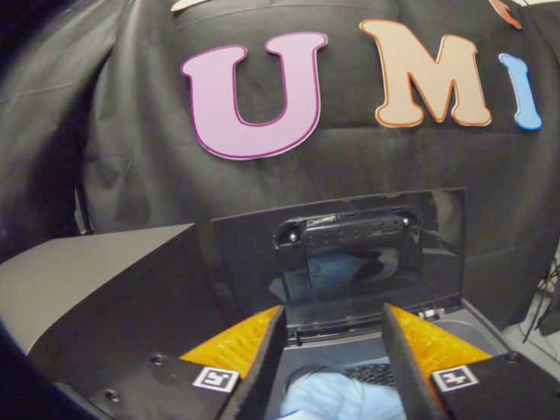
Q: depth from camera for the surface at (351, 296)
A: ~0.34 meters
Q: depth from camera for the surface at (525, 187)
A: ~0.44 meters
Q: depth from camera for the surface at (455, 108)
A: ~0.41 meters
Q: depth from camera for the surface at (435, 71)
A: ~0.39 meters
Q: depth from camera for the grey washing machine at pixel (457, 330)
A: ~0.28 meters
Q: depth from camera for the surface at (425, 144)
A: ~0.45 meters
